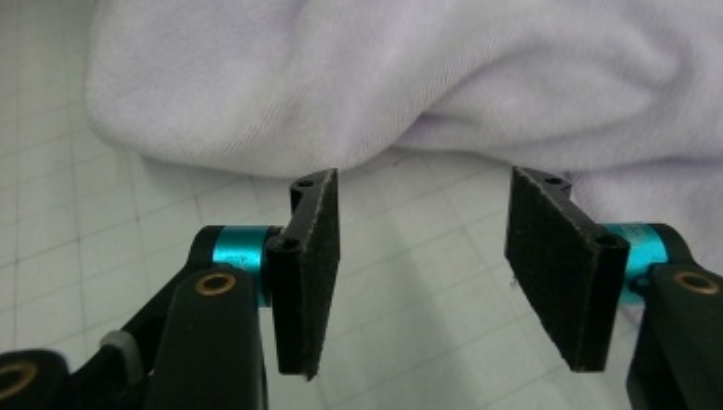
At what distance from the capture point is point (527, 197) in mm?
95

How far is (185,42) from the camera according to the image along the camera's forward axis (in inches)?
7.15

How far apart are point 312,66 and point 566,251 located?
118 millimetres

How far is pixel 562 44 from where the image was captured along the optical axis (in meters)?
0.17

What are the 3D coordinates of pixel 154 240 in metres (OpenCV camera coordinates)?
(-0.081, 0.014, 0.179)

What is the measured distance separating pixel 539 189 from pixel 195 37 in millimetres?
154

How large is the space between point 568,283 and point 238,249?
0.192 ft

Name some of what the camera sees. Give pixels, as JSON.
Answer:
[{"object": "cloth", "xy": [506, 48]}]

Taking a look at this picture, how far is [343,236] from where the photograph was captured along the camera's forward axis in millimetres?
174

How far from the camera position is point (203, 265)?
0.08 m

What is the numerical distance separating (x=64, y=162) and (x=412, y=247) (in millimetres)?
159

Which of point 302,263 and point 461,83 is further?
point 461,83

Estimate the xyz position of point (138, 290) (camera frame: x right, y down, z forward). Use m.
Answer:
(-0.083, 0.032, 0.170)

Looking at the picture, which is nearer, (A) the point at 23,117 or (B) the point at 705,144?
(B) the point at 705,144

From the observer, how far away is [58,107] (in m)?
0.22

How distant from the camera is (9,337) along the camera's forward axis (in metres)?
0.16

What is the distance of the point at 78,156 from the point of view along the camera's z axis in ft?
0.67

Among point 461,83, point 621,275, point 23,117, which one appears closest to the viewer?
point 621,275
